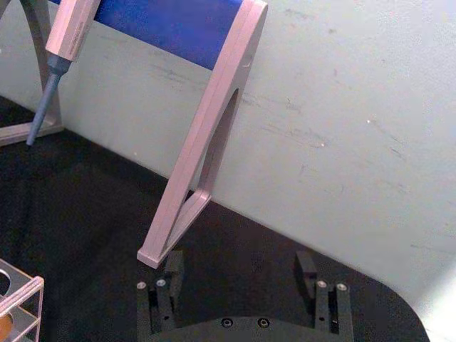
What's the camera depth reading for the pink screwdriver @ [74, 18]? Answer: Relative to the camera, the pink screwdriver @ [74, 18] sits at a depth of 255 millimeters.
